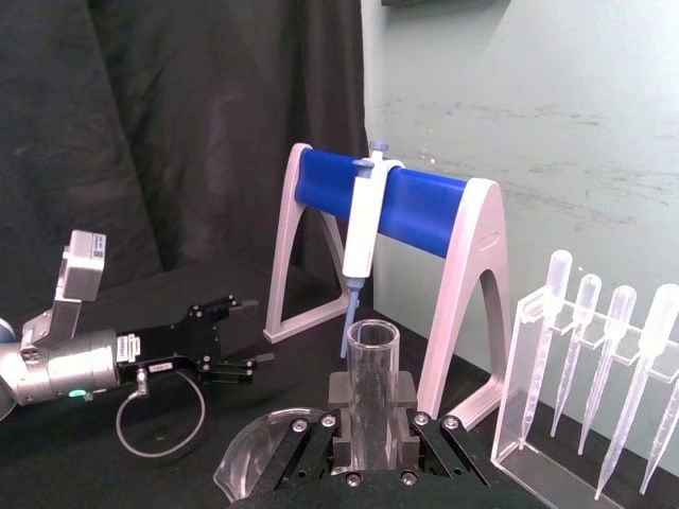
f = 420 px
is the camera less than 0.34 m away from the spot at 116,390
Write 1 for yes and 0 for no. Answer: 0
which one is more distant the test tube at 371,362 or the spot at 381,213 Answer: the spot at 381,213
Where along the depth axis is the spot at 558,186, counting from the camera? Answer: 0.683 m
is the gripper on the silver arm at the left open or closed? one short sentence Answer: It's open.
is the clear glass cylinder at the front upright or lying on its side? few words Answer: standing upright
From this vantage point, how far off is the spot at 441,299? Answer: 0.367 m
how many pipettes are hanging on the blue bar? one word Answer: One
